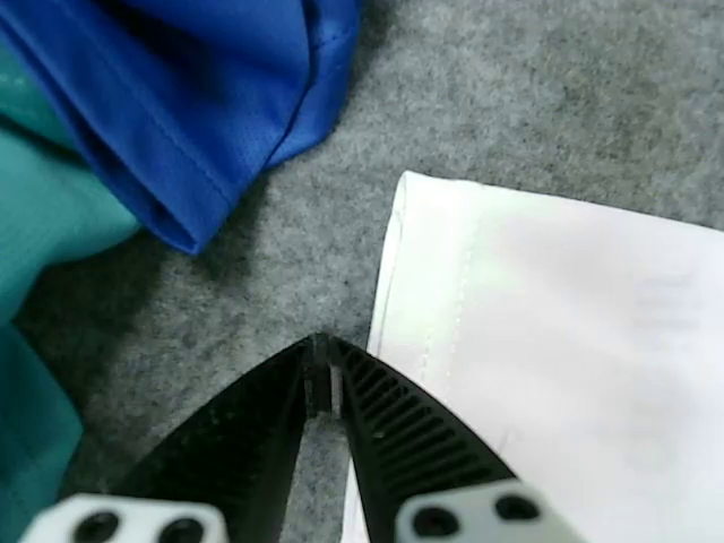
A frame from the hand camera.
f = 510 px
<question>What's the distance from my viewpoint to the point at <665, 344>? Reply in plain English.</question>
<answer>Around 14 cm.</answer>
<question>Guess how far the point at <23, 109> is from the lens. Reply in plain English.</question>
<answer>I'd say 10 cm.</answer>
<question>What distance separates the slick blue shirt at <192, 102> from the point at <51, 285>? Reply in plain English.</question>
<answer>Approximately 6 cm.</answer>
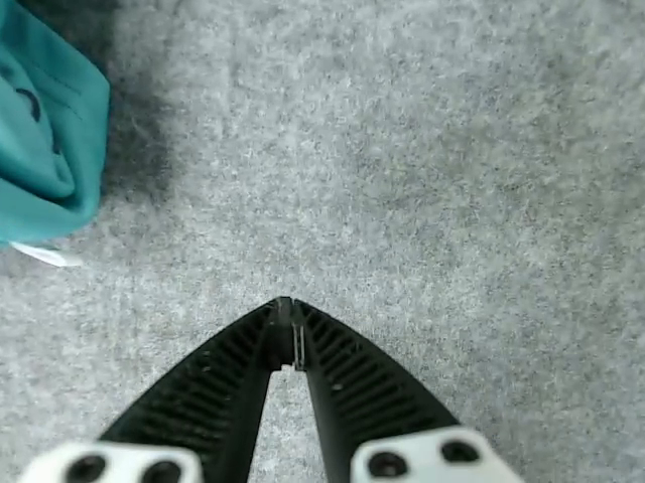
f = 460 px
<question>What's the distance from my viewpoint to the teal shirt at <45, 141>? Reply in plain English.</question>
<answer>Around 13 cm.</answer>
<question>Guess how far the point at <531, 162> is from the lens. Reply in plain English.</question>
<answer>I'd say 17 cm.</answer>
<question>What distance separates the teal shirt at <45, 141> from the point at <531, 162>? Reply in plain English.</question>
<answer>Approximately 16 cm.</answer>
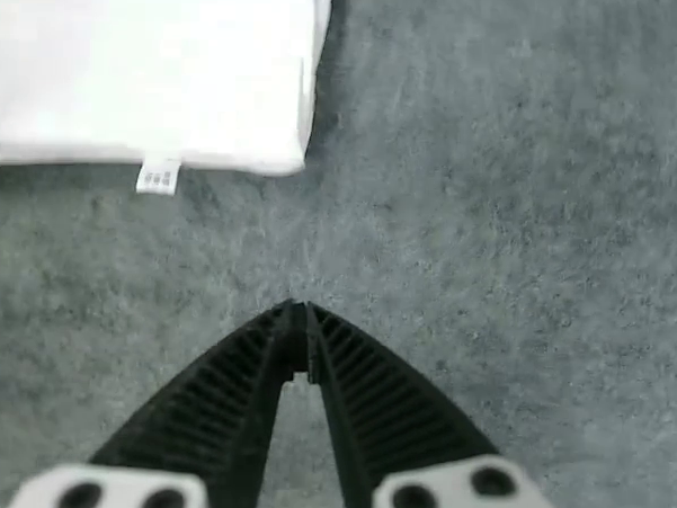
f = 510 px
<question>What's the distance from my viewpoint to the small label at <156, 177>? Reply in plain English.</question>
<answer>Around 21 cm.</answer>
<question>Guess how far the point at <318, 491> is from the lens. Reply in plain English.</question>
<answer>I'd say 26 cm.</answer>
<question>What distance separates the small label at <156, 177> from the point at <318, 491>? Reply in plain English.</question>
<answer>Approximately 17 cm.</answer>
